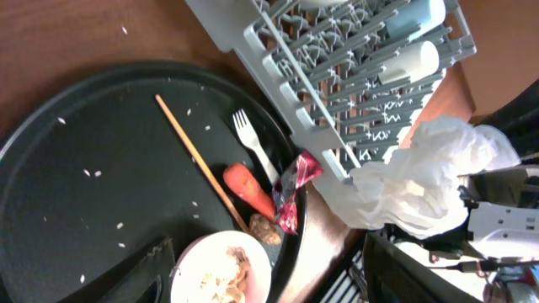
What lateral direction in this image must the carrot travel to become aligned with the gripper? right
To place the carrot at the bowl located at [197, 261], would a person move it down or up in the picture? down
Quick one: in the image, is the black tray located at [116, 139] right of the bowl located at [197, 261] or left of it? left
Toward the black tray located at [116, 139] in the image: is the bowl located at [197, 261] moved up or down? up
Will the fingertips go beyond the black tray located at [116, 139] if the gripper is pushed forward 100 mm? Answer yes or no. no
